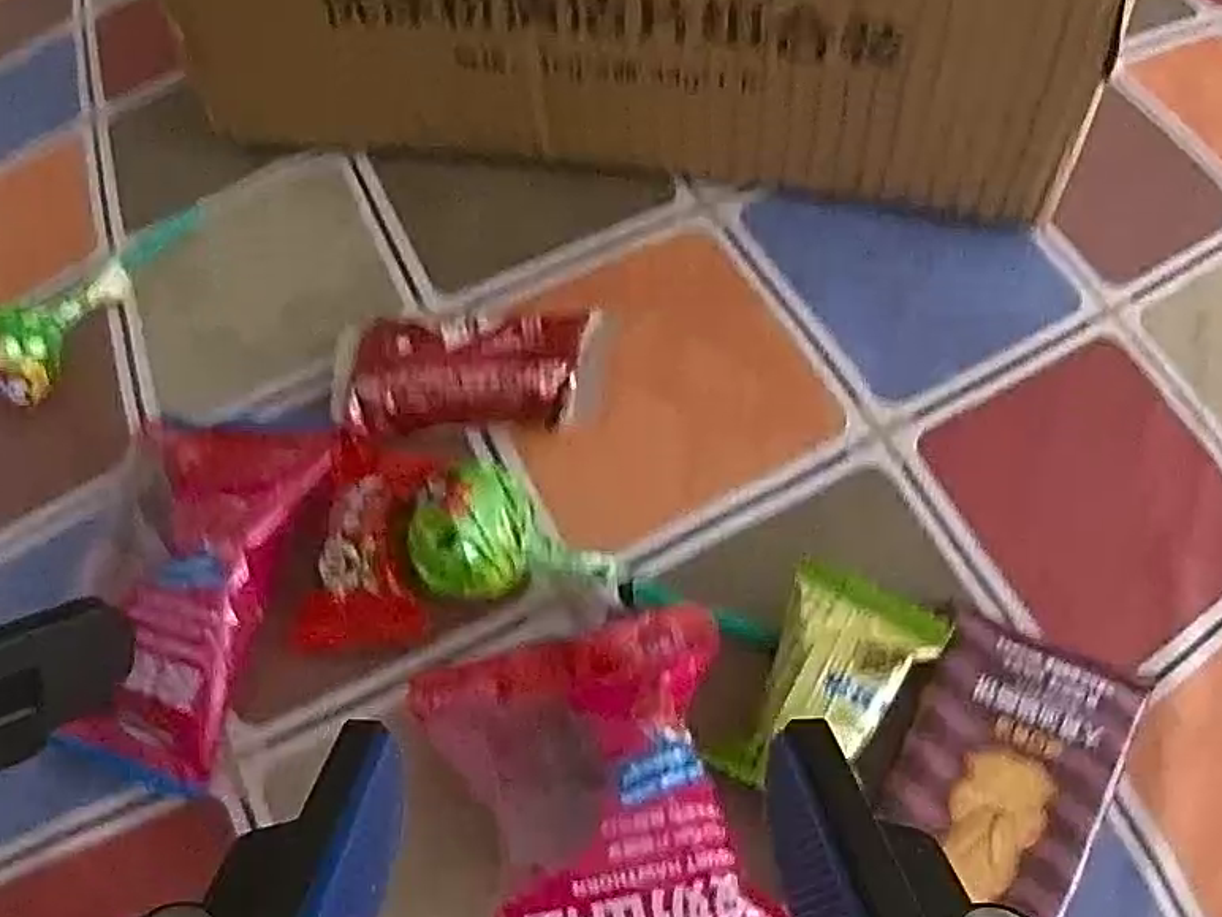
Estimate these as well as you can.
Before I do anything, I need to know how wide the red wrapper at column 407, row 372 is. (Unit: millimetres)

23

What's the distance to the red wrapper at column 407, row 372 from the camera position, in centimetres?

19.8

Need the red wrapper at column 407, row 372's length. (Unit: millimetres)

53

